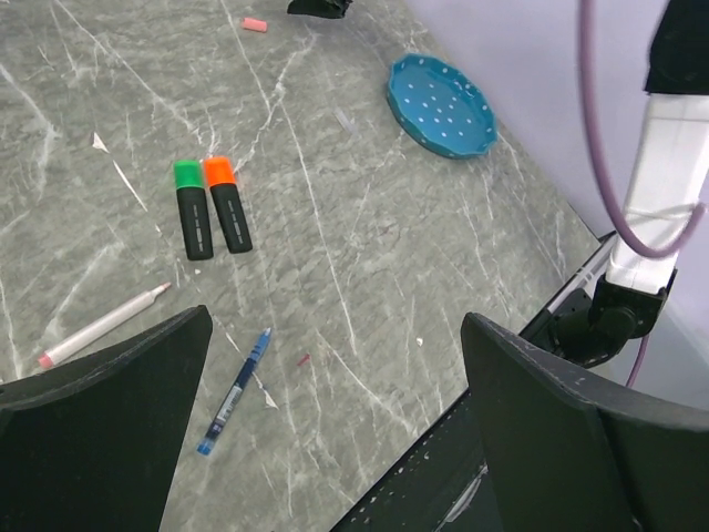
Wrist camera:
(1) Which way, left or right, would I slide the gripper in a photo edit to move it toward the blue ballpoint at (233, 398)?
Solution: left
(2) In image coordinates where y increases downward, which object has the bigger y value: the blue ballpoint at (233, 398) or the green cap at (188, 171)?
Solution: the blue ballpoint
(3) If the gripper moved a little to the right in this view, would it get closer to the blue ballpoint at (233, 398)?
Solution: no
